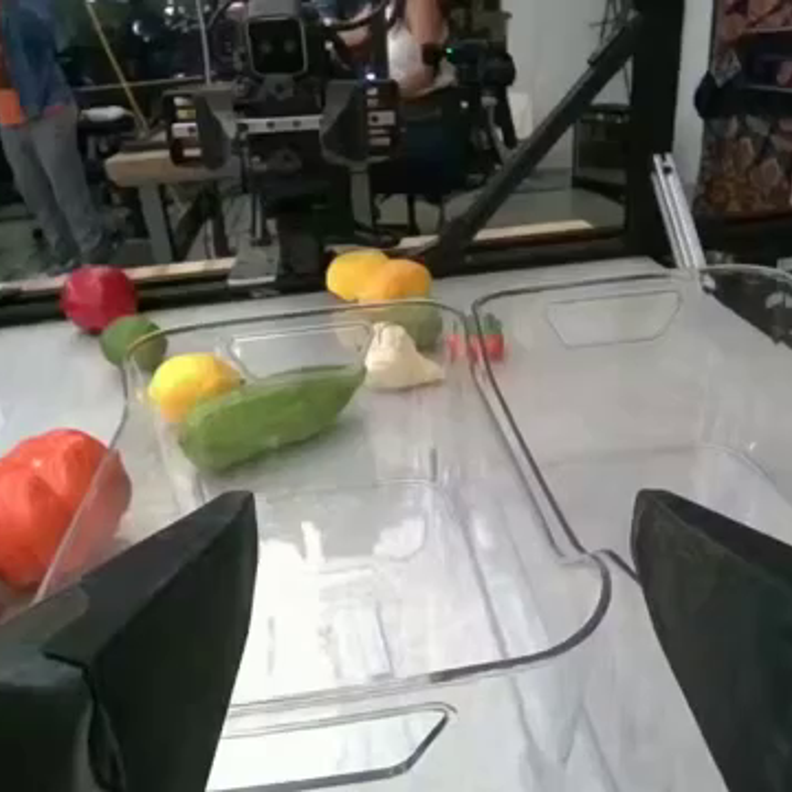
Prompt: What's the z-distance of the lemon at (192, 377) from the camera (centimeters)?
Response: It's roughly 47 centimeters from the lens.

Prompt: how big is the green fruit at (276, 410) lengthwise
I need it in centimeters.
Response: My estimate is 12 centimeters.

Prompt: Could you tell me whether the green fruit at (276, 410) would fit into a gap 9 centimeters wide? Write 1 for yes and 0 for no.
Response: 1

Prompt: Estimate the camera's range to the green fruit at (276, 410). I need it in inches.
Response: Looks like 18 inches.

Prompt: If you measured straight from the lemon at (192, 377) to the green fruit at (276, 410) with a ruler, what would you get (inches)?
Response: It's about 3 inches.

